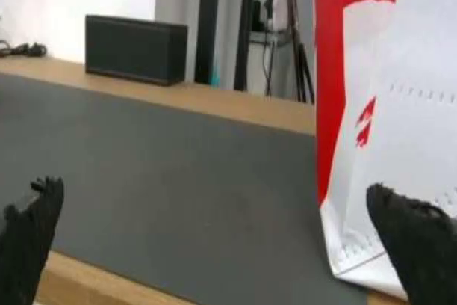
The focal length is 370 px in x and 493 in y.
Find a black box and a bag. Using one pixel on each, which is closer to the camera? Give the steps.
Black box: pixel (137, 50), depth ≈ 77.8 cm
Bag: pixel (428, 7), depth ≈ 20.1 cm
Compare the depths: 20.1 < 77.8
Closer: bag
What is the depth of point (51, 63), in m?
0.894
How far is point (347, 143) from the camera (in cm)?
24.0
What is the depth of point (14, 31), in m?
1.024
